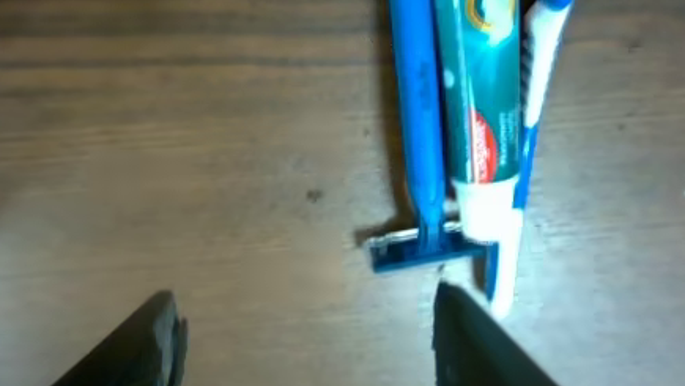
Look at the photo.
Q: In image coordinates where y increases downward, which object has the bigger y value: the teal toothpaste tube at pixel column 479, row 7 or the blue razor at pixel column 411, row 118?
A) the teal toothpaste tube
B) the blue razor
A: B) the blue razor
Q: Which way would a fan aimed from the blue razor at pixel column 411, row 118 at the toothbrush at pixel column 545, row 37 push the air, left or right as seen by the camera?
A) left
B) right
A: B) right
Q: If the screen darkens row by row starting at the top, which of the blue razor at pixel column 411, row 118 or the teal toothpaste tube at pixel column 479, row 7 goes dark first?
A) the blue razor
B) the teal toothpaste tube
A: B) the teal toothpaste tube
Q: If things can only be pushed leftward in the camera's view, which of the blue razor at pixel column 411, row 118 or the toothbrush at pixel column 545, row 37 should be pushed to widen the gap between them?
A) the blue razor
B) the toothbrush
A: A) the blue razor
